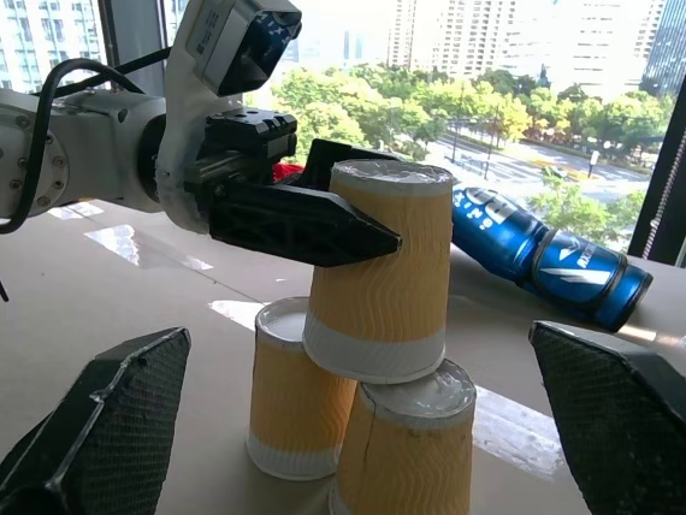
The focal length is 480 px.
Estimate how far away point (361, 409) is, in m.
0.214
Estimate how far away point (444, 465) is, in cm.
20.2
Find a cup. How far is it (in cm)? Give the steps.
Location: (398, 502)
Edges: (340, 462), (471, 468)
Span in the image = √((471 - 340)² + (468 - 462)²) = 131 px
Real span ≈ 6.0 cm
Depth = focal length × real span / span in the image = 480 × 6.0 / 131 = 22.0 cm
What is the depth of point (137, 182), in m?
0.243
